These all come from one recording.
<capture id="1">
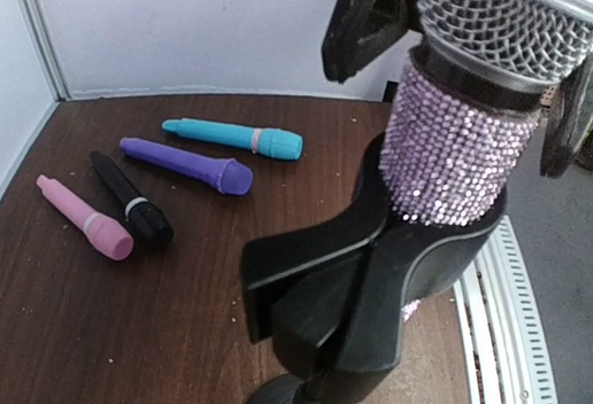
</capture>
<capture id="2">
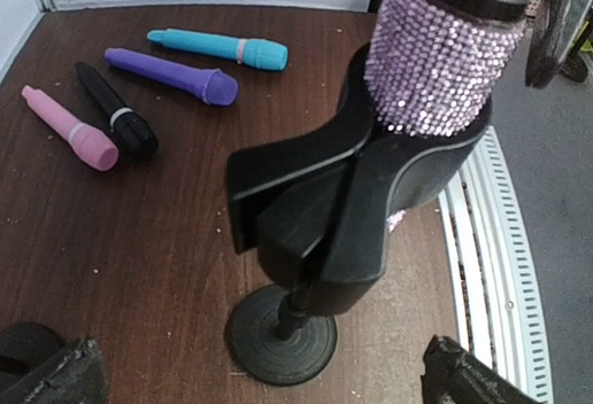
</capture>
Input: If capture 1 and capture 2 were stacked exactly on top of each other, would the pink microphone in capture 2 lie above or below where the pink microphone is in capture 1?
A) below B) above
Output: B) above
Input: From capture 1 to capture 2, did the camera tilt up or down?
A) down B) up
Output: A) down
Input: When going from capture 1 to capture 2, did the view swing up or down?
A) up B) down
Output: B) down
